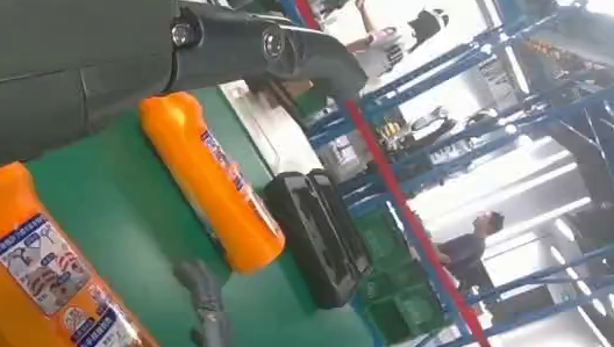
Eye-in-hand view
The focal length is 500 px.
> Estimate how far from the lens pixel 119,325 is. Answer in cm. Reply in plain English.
Estimated at 28.9 cm.
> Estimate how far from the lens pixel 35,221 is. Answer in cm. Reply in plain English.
Estimated at 26.8 cm.
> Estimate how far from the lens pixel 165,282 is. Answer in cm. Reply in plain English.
Estimated at 46.4 cm.
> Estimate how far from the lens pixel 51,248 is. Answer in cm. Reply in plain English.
Estimated at 27.0 cm.
